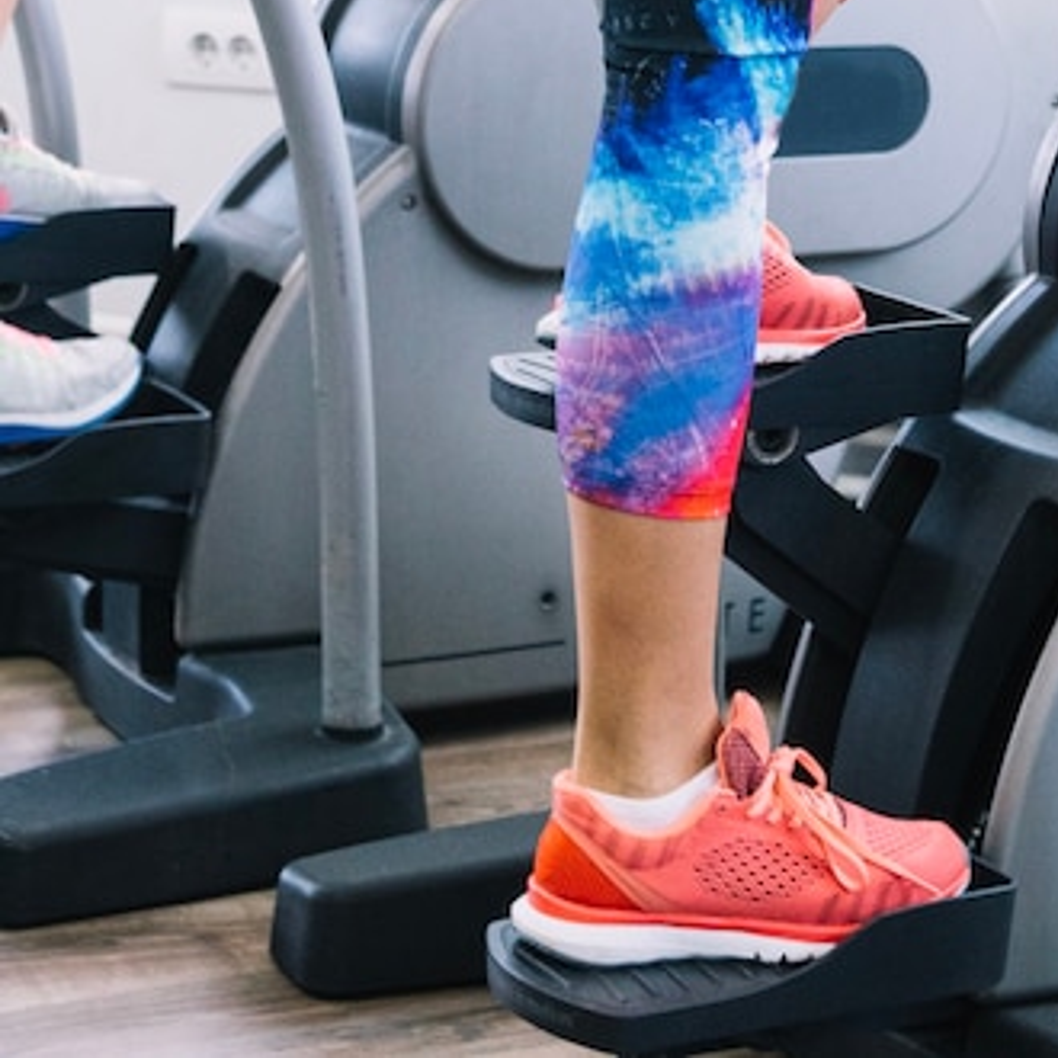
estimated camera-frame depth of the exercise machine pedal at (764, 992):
231 cm
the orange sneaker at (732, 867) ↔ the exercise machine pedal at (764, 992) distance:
7 cm
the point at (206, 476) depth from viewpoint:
336 cm
